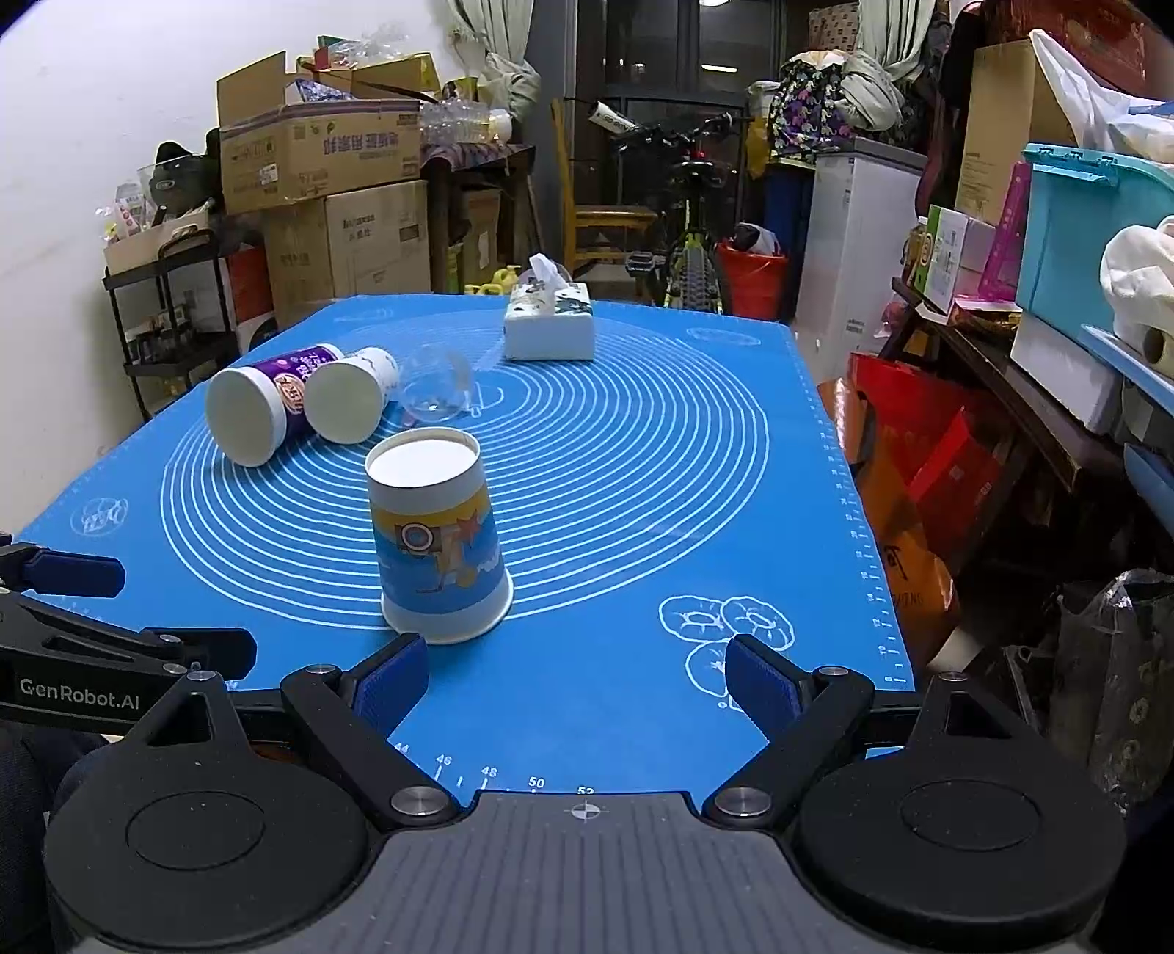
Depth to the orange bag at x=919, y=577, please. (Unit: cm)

65.9

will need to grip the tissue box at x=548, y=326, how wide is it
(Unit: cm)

8.5

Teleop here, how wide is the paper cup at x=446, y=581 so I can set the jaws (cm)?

5.4

